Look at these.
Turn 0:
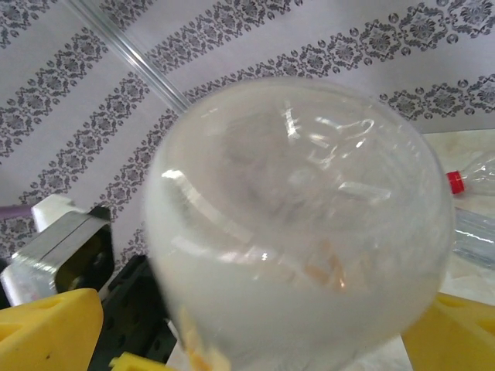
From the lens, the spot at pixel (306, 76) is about 59 cm away.
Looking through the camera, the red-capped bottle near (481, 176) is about 43 cm away.
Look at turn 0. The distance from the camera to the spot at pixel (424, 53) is 44 cm.
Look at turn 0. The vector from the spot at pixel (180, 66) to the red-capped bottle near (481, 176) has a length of 66 cm.
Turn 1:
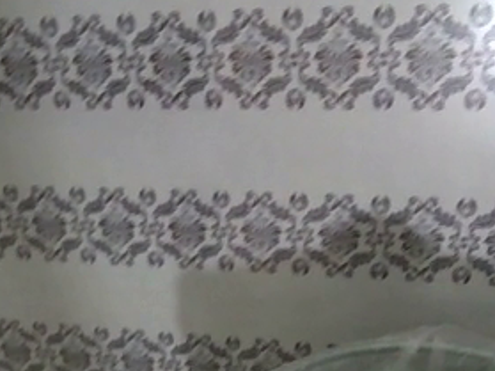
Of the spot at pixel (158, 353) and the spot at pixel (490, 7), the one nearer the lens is the spot at pixel (490, 7).
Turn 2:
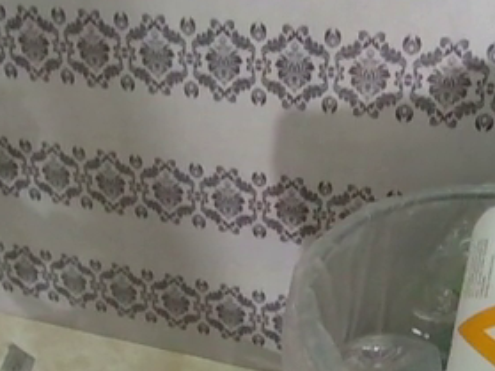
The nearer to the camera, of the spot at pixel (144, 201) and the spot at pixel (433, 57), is the spot at pixel (433, 57).
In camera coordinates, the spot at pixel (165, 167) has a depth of 65 cm.
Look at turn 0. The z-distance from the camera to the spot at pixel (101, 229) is 16 cm.
